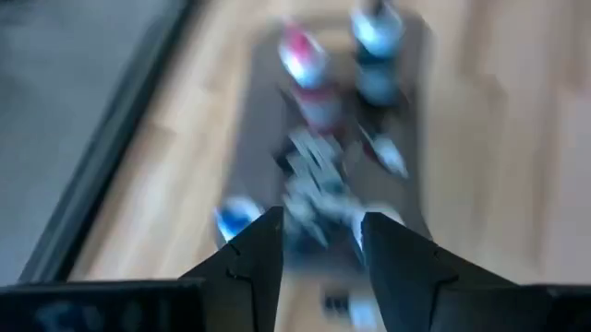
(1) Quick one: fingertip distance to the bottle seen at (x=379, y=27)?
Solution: ~16 cm
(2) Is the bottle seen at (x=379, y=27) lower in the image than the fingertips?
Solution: no
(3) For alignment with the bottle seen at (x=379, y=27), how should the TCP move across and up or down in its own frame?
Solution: right 5 cm, then up 8 cm
